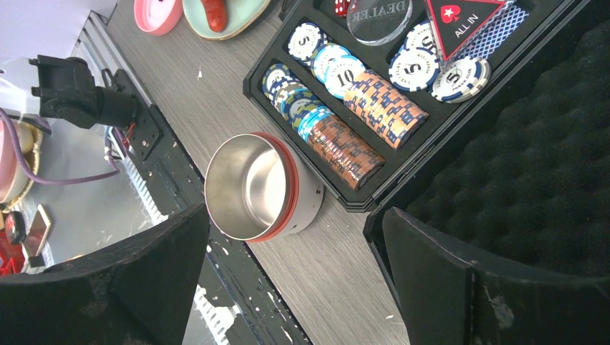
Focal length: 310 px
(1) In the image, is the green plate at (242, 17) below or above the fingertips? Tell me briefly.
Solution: In the image, the green plate at (242, 17) is above the fingertips.
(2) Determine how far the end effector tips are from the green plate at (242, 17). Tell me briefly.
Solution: From the fingertips, the distance to the green plate at (242, 17) comes to 36.9 cm.
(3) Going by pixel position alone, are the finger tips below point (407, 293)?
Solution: No.
